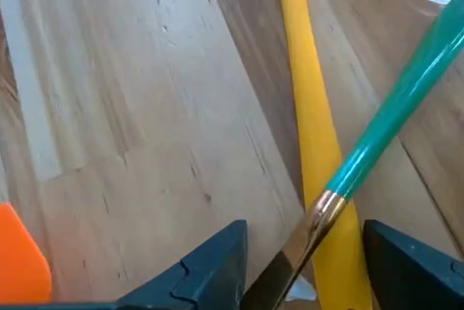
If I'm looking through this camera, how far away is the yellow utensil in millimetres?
87mm.
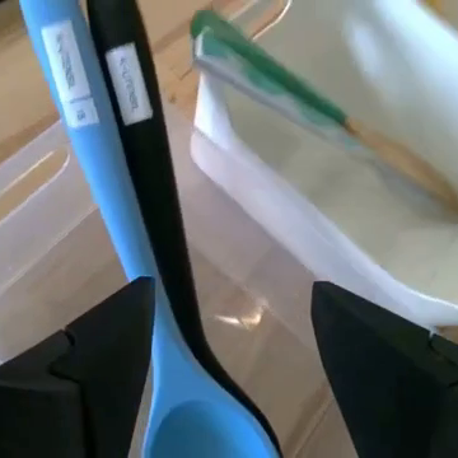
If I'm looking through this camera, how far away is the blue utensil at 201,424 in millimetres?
167mm.
